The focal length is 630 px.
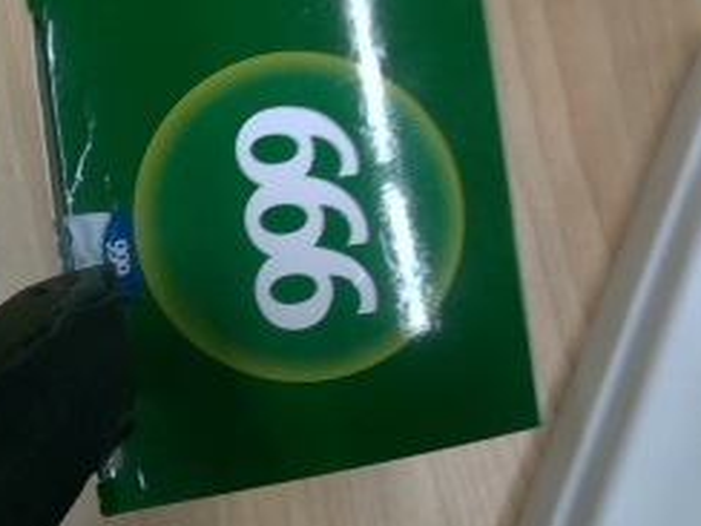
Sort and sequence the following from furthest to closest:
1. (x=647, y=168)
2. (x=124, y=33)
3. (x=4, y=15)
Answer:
1. (x=647, y=168)
2. (x=4, y=15)
3. (x=124, y=33)

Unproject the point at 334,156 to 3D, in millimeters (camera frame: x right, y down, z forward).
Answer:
(-2, -18, 104)

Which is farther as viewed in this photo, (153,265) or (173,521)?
(173,521)

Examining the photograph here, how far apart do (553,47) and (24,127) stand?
6.06 inches

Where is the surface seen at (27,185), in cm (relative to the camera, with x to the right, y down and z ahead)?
(-8.5, -2.1, 16.9)

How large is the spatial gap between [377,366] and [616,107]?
13.6cm

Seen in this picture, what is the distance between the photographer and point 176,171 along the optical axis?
0.101 meters

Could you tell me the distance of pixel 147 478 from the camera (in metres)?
0.101

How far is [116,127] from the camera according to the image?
100 mm

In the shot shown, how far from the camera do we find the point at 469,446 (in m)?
0.187

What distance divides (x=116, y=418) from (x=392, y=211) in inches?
2.06

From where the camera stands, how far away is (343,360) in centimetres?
10.4

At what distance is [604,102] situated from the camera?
0.192 metres

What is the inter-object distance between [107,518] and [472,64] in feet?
0.490

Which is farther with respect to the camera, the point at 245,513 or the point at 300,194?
the point at 245,513

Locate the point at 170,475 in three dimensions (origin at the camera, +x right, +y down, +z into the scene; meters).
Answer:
(-0.028, 0.034, 0.102)

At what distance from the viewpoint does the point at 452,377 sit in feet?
0.352

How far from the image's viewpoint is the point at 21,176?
0.169m

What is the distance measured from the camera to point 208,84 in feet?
0.332

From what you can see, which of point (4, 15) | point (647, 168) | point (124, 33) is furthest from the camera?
point (647, 168)

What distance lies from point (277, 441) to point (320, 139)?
5.0 centimetres

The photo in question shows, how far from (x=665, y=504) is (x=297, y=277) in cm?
13.0

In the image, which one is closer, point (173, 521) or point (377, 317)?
point (377, 317)
